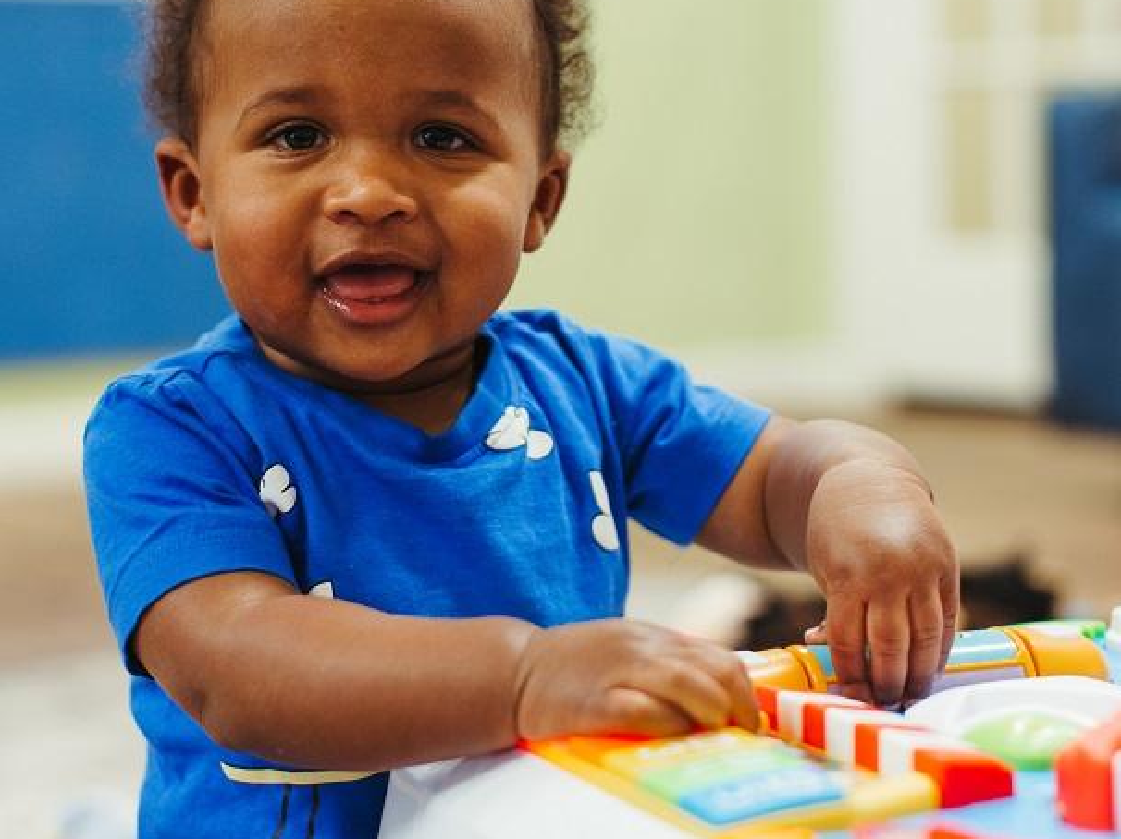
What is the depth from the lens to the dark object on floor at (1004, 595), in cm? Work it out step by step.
Opposite edges: (960, 596), (1059, 596)
Actual size across the line of sight ≈ 7.5 cm
Apparent size = 1059 - 960 = 99 px
Focal length ≈ 1870 px
Depth = focal length * actual size / apparent size = 1870 * 7.5 / 99 = 141.7 cm
